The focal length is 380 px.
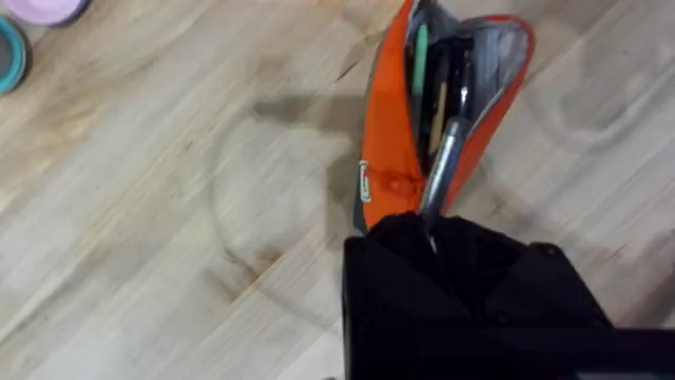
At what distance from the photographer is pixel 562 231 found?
15.98 inches

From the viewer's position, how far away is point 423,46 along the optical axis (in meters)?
0.35

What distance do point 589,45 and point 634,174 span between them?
0.466ft

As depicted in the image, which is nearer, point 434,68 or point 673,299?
point 434,68

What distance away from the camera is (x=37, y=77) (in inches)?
14.92

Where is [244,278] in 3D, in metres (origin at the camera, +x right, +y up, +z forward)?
(-0.095, -0.088, 0.402)

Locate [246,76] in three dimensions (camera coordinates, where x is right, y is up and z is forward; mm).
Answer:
(-88, 117, 384)

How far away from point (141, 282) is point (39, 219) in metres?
0.12

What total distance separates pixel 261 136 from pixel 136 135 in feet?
0.41

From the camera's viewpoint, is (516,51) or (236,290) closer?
(516,51)

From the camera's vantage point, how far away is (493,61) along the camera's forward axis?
343 millimetres

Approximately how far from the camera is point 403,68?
0.29 meters

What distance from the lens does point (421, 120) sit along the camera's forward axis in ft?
1.18

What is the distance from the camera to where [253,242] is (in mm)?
399

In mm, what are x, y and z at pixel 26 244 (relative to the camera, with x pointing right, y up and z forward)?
(-315, -52, 393)

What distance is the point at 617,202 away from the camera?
0.41m

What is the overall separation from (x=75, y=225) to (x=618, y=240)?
22.36 inches

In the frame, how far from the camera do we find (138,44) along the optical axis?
0.38m

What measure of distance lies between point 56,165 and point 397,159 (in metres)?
0.34

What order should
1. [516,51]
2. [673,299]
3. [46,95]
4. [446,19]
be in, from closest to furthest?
[516,51], [446,19], [46,95], [673,299]

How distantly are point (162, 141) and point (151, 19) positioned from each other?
0.12m

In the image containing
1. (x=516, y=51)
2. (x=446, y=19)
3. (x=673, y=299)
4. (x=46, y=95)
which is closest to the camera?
(x=516, y=51)

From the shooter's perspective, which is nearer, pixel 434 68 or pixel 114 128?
pixel 434 68
